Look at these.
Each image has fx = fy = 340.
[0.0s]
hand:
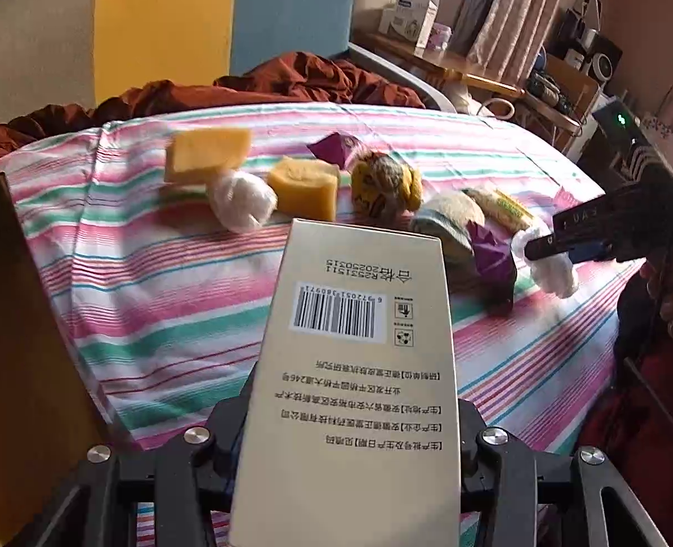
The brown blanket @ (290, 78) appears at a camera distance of 0.55 m.
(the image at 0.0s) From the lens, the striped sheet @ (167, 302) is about 0.20 m away.
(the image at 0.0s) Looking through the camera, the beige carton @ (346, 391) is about 0.08 m away.
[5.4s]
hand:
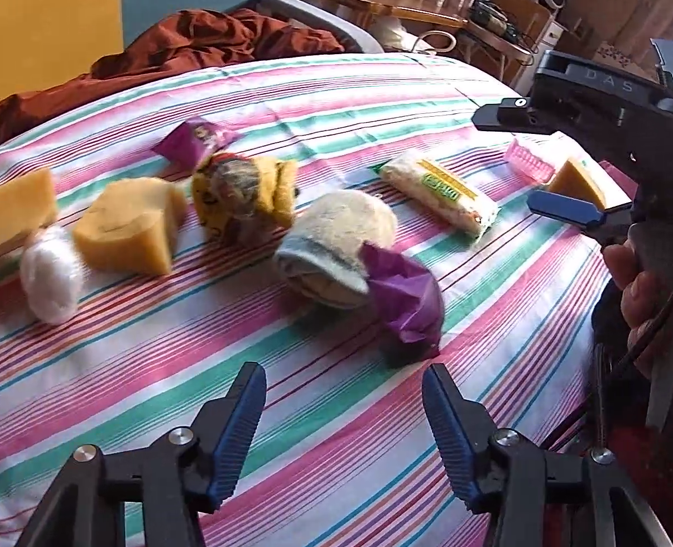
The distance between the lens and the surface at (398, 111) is 0.37 m.
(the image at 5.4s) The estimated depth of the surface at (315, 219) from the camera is 0.19 m.
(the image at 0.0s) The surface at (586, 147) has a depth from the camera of 1.86 m.
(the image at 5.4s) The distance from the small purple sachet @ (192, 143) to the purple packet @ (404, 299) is 0.19 m.
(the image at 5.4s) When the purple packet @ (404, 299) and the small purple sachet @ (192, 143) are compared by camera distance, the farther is the small purple sachet.
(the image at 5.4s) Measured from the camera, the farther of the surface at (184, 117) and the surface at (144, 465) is the surface at (184, 117).
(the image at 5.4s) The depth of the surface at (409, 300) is 0.17 m.
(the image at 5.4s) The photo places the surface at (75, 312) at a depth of 0.16 m.
